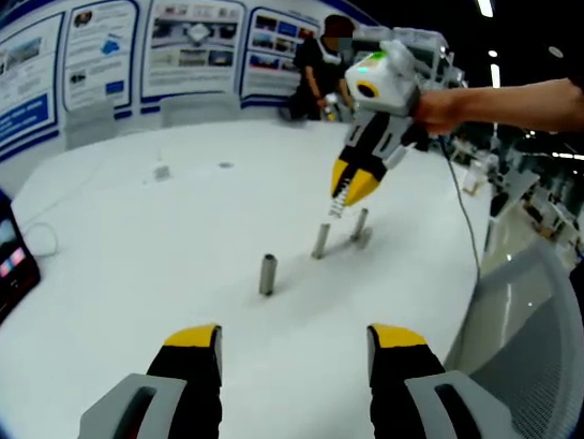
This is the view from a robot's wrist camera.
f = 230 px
How much more depth does point (x=241, y=42) have than point (x=349, y=277)?
A) 2.1 m
B) 1.4 m
Answer: B)
Find the distance between point (x=234, y=72) and the camera.
A) 0.3 m
B) 1.9 m
C) 1.0 m
D) 0.5 m
Answer: B)
How far back from the lens is point (x=234, y=75)?
A) 1.9 m
B) 3.6 m
Answer: A)
Which sits further from the lens, point (x=279, y=415) or point (x=363, y=318)?
A) point (x=363, y=318)
B) point (x=279, y=415)
Answer: A)
